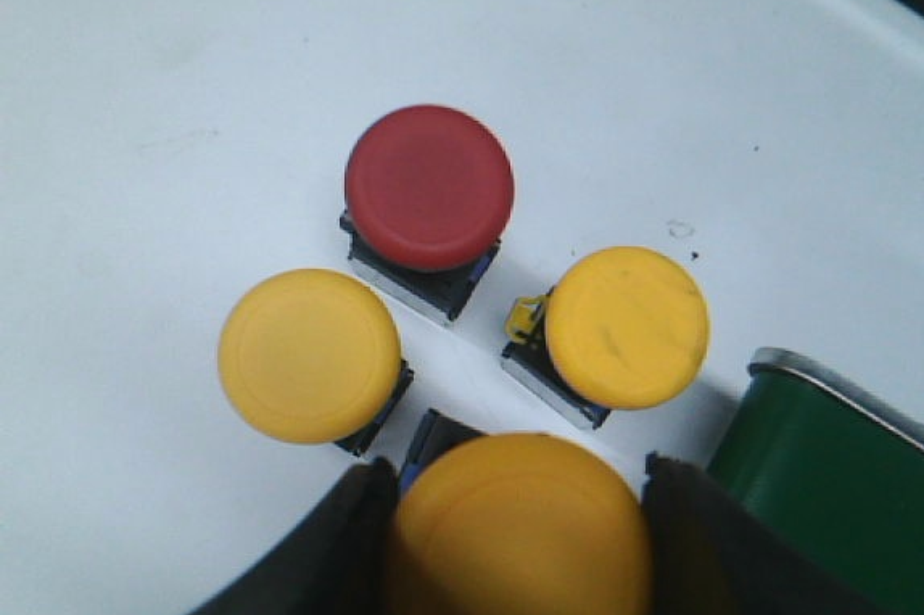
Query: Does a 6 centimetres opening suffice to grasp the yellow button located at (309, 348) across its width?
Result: Yep
